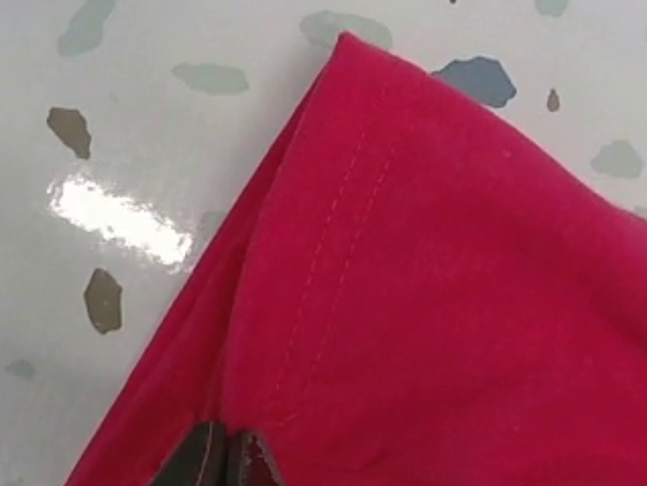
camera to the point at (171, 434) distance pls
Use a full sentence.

Along the camera's viewing axis, the point at (171, 434) is 16.4 centimeters out.

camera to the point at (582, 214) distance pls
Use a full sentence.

Along the camera's viewing axis, the point at (582, 214) is 17.2 centimeters out.

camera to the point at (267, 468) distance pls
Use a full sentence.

Along the camera's viewing axis, the point at (267, 468) is 11.6 centimeters out.

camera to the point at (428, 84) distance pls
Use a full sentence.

Along the camera's viewing axis, the point at (428, 84) is 17.4 centimeters out.

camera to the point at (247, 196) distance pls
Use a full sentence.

Along the camera's viewing axis, the point at (247, 196) is 17.6 centimeters out.

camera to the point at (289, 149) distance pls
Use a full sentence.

Along the camera's viewing axis, the point at (289, 149) is 17.1 centimeters out.

